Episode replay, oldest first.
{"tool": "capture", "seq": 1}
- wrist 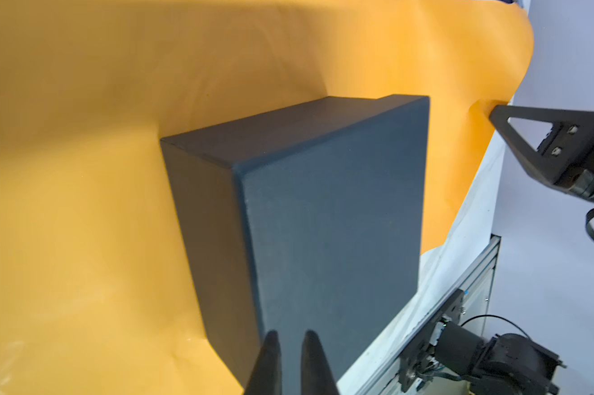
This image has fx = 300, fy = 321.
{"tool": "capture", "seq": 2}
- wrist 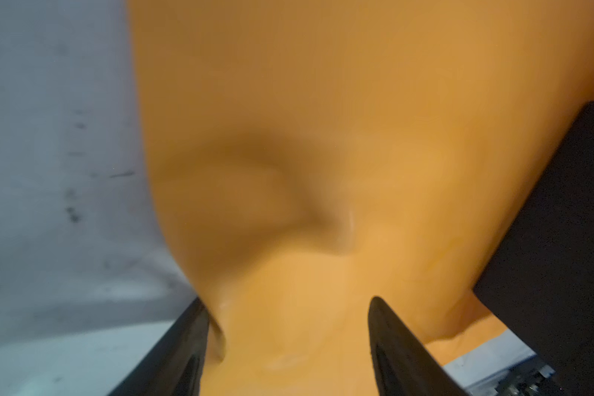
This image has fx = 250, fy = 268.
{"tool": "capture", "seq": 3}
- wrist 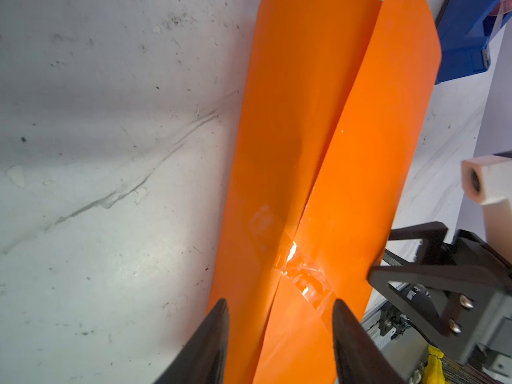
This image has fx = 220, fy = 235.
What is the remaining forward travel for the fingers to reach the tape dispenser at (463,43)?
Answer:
approx. 25.1cm
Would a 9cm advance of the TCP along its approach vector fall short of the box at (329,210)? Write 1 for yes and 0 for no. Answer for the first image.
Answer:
0
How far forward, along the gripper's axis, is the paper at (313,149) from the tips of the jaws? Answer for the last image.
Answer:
approx. 5.3cm
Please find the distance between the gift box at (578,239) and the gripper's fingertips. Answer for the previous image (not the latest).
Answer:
approx. 15.2cm
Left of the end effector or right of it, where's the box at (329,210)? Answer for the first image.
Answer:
right
